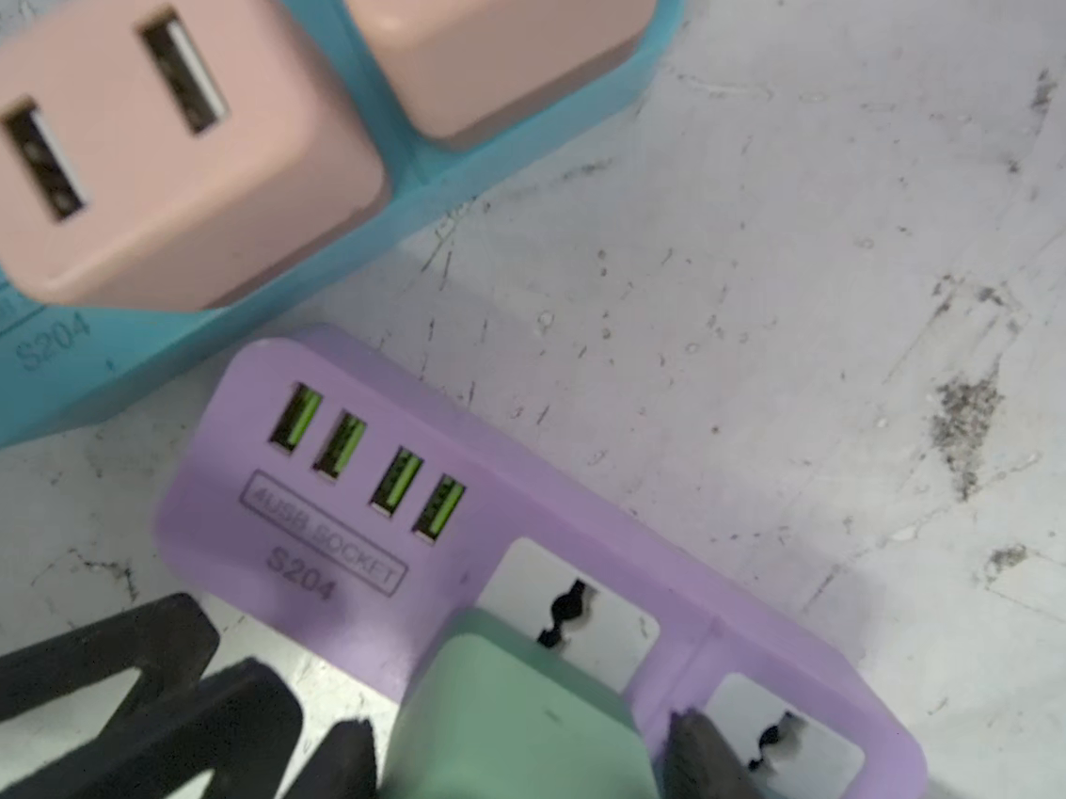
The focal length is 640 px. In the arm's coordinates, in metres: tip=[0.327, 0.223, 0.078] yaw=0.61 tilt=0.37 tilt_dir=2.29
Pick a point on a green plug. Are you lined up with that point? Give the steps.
Green plug: pixel (521, 788)
Going straight down, the gripper lands at: (508, 749)
Gap right in the picture ≈ 0.002 m
Gap up in the picture ≈ 0.005 m, after correcting for the viewing angle (in raw pixels, the point is below the landing spot)
Picture right, in the arm's axes = (cos(yaw), sin(yaw)) = (cos(0.61), sin(0.61)) = (0.820, 0.573)
Picture up, in the arm's axes = (-sin(yaw), cos(yaw)) = (-0.573, 0.820)
Move = gap right * picture right + gap up * picture up = 0.002 * (0.820, 0.573) + 0.005 * (-0.573, 0.820) = (-0.001, 0.005) m
Goal = tip + move = (0.327, 0.223) + (-0.001, 0.005) = (0.326, 0.228) m
Distance to move = sqrt((-0.001)^2 + 0.005^2) = 0.005 m
Lined up (within 0.02 m)? 0.005 < 0.02, so yes
